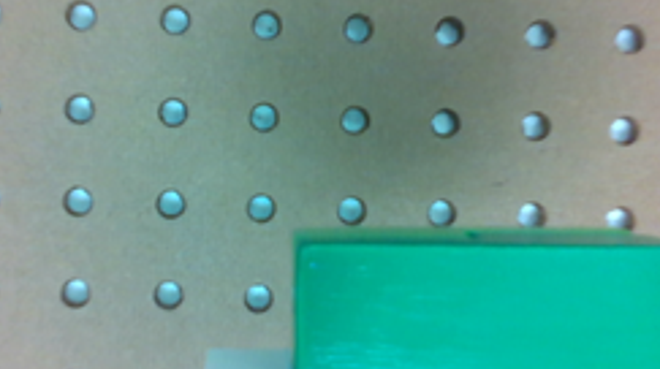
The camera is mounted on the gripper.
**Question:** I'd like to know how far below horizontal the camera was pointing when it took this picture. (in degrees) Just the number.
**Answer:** 82

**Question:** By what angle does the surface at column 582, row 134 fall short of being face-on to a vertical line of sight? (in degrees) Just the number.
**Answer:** 0

